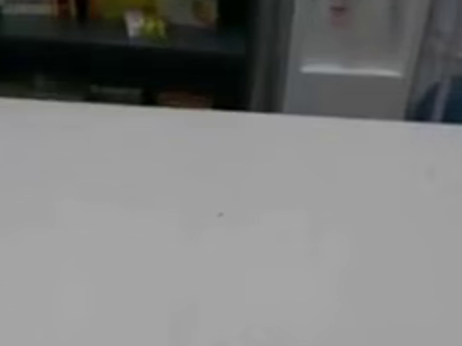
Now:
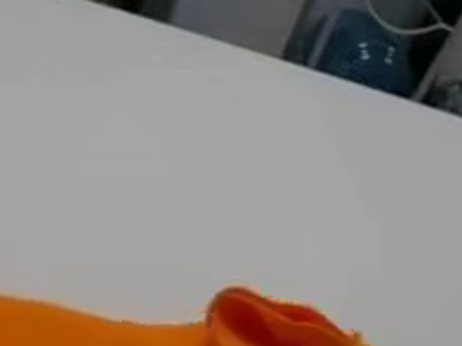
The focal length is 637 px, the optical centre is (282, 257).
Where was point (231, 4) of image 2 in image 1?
[337, 100]
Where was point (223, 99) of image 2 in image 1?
[447, 193]
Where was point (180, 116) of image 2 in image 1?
[406, 229]
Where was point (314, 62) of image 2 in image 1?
hidden
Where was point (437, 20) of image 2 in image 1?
out of view
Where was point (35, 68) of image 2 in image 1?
[207, 208]
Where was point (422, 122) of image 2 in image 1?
out of view
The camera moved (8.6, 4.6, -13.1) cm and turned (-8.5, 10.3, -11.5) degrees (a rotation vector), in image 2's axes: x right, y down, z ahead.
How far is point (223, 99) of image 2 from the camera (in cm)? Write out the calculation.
In image 1: (447, 193)
Lens distortion: small
Without the rotation = (447, 193) rotated by (8.5, -10.3, 11.5) degrees = (351, 122)
Disparity in x = 351 − 223 = 128 px
Pixels from centre = 351 − 282 = 69 px
Depth = (focal length × move right − pixels from centre × move ahead) ÷ disparity = (637 × 8.6 − 69 × (-13.1)) ÷ 128 = (5478.2 − (-903.9)) ÷ 128 = 6382.1 ÷ 128 = 49.9 cm
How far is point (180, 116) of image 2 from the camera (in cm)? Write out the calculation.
In image 1: (406, 229)
Lens distortion: small
Without the rotation = (406, 229) rotated by (8.5, -10.3, 11.5) degrees = (304, 149)
Disparity in x = 304 − 180 = 124 px
Pixels from centre = 304 − 282 = 22 px
Depth = (focal length × move right − pixels from centre × move ahead) ÷ disparity = (637 × 8.6 − 22 × (-13.1)) ÷ 124 = (5478.2 − (-288.2)) ÷ 124 = 5766.4 ÷ 124 = 46.5 cm
